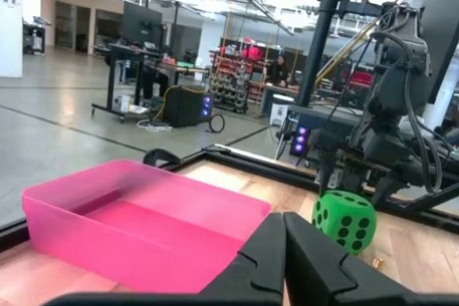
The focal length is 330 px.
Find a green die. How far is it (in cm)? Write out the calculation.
Pixel: (343, 218)
Edge pixels: (320, 198), (372, 237)
Span in the image = √((372 − 320)² + (237 − 198)²) = 65 px
Real span ≈ 9.7 cm
Distance = focal length × real span ÷ span in the image = 330 × 9.7 ÷ 65 = 49.2 cm
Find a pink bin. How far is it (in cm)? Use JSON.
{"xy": [154, 229], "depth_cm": 46.0}
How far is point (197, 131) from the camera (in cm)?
452.4
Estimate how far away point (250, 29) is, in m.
4.912
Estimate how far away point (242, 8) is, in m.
4.825
